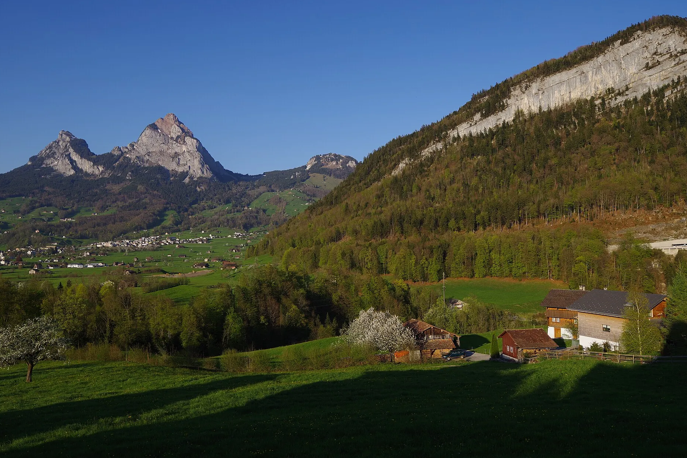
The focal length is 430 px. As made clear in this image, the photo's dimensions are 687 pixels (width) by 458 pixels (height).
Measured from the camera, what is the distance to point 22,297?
50.7m

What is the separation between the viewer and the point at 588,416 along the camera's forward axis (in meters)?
15.1

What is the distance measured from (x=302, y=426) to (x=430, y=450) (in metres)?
5.13

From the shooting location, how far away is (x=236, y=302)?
6754 cm

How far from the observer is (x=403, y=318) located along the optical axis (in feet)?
251

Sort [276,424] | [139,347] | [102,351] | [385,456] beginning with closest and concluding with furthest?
[385,456]
[276,424]
[102,351]
[139,347]

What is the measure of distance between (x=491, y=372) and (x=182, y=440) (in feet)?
76.9

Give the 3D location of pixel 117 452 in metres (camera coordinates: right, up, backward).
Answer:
(-6.56, -6.52, -12.72)

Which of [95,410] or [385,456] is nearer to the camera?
[385,456]

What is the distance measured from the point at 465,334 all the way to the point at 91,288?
185 feet

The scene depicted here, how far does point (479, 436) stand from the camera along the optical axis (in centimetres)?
1300

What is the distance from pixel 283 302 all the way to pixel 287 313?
3.35 m

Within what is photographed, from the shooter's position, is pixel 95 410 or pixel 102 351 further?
pixel 102 351

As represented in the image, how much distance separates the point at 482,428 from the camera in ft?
45.7

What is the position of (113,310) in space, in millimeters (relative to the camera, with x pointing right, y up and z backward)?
(-29714, -10606, -56239)

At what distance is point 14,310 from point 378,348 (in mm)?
40952

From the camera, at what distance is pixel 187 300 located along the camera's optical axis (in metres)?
76.8

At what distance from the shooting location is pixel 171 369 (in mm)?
33670

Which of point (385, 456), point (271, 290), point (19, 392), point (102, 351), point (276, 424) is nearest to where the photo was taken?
point (385, 456)

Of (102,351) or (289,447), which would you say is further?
(102,351)

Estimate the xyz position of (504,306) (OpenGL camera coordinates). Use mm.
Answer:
(28585, -13887, -75701)

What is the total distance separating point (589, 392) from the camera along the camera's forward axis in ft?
67.4

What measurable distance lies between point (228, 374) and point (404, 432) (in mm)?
22520
